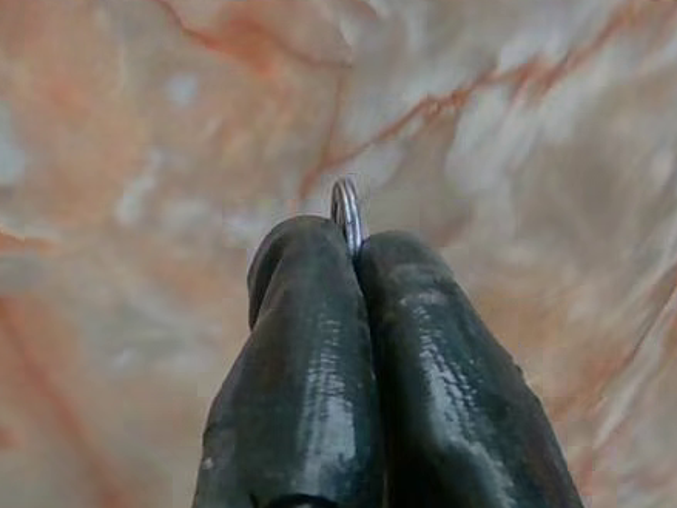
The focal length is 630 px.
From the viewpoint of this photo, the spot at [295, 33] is 9 in away.
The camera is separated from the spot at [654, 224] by 16 in.
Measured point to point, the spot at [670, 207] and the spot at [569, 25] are 7 in apart.
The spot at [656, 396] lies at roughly 19 in from the camera.
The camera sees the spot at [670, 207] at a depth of 16 in.
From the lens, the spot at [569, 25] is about 12 in away.
